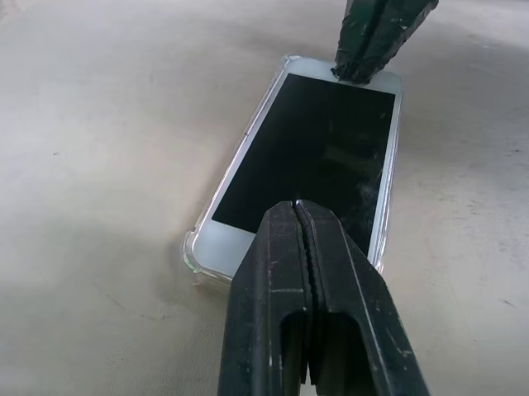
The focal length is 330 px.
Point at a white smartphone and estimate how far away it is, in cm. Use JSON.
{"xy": [318, 143], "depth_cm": 12.5}
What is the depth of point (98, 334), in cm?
9.4
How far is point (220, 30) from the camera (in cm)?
18.4
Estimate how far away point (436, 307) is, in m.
0.099
